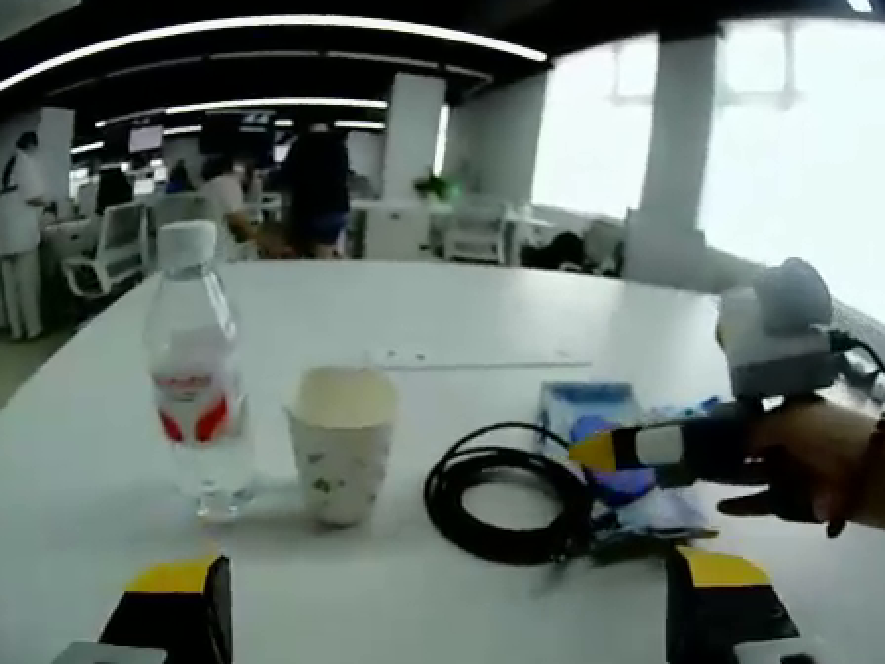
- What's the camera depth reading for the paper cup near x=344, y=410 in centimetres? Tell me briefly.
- It's roughly 25.8 cm from the lens.
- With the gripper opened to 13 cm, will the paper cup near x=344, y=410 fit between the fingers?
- yep
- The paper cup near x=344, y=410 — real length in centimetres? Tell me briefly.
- I'd say 9.7 cm.
